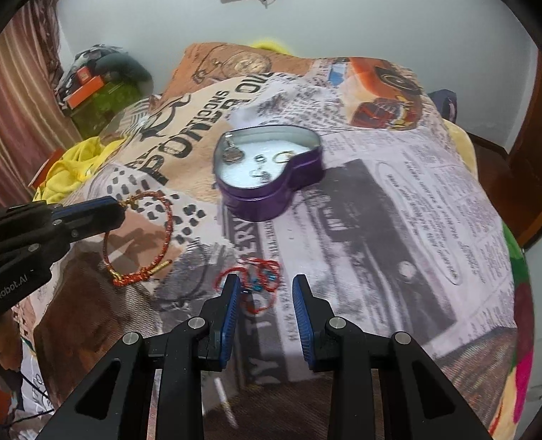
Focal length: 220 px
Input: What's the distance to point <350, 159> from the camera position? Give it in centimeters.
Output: 20.4 centimeters.
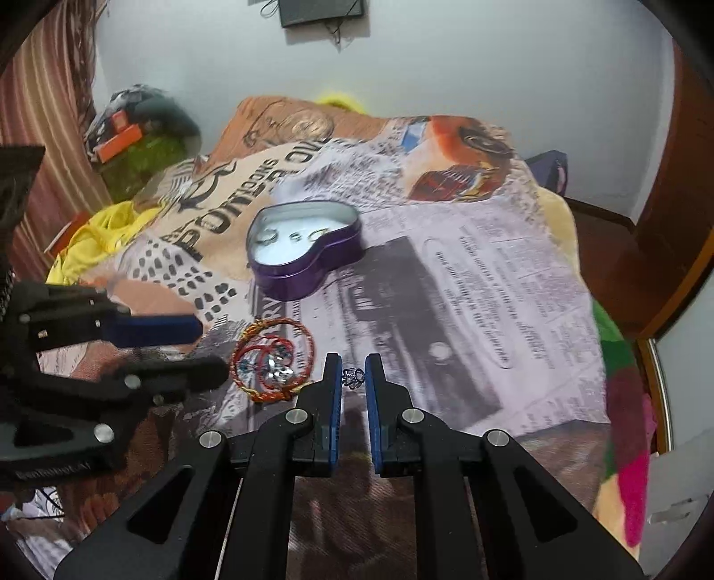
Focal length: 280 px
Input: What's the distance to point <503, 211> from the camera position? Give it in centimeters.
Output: 27.1 centimeters.
